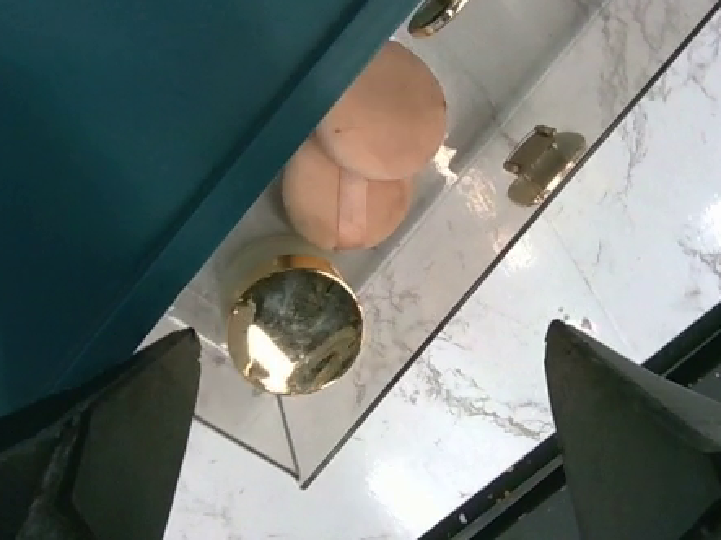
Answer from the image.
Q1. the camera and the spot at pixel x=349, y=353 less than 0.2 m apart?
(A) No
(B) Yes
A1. A

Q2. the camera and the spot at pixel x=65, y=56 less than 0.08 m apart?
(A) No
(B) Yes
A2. A

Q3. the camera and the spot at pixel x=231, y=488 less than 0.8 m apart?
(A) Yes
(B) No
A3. A

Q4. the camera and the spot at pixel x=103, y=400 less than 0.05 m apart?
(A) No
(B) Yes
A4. A

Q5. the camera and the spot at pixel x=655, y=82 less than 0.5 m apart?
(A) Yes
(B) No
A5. A

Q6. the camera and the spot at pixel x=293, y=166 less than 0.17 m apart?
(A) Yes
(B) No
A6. B

